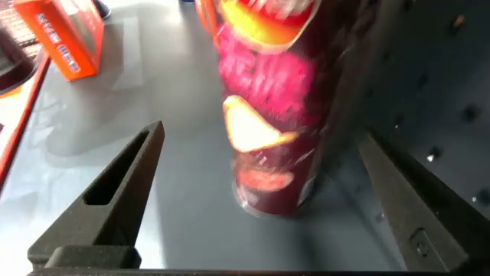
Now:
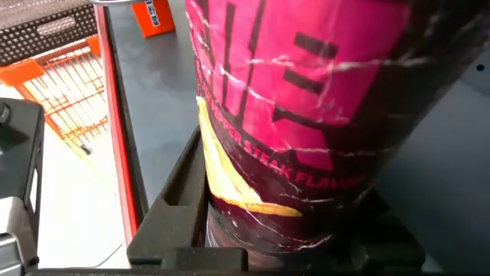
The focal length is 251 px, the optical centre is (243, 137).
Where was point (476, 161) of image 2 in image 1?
[295, 237]
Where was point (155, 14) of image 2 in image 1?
[73, 61]
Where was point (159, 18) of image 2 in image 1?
[79, 64]
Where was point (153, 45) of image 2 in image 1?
[75, 88]
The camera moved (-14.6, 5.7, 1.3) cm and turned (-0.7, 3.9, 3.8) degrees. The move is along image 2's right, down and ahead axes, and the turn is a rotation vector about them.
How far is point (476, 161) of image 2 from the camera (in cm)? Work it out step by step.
Match in image 1: (295, 237)
Lens distortion: small
With the camera's turn undone = (295, 237) rotated by (0.7, -3.9, -3.8) degrees = (283, 229)
Shift in x = 283 - 476 = -193 px
Pixels from centre = 283 - 243 = 40 px
Depth = (focal length · move right - pixels from centre · move ahead) / shift = (251 · (-14.6) - 40 · 1.3) / (-193) = (-3664.6 - 52) / (-193) = -3716.6 / (-193) = 19.3 cm
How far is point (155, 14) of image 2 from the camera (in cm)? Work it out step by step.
Match in image 1: (73, 61)
Lens distortion: small
With the camera's turn undone = (73, 61) rotated by (0.7, -3.9, -3.8) degrees = (41, 66)
Shift in x = 41 - 155 = -114 px
Pixels from centre = 41 - 243 = -202 px
Depth = (focal length · move right - pixels from centre · move ahead) / shift = (251 · (-14.6) - (-202) · 1.3) / (-114) = (-3664.6 - (-262.6)) / (-114) = -3402 / (-114) = 29.8 cm
